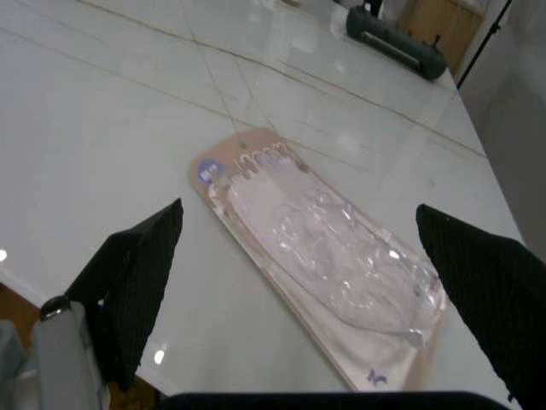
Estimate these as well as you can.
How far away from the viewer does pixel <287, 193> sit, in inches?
8.9 inches
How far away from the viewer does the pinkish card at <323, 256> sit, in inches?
7.9 inches
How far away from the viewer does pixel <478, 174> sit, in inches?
14.4 inches
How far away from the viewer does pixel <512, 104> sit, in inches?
49.1 inches
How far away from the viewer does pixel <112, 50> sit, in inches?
10.4 inches
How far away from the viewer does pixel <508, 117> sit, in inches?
49.0 inches
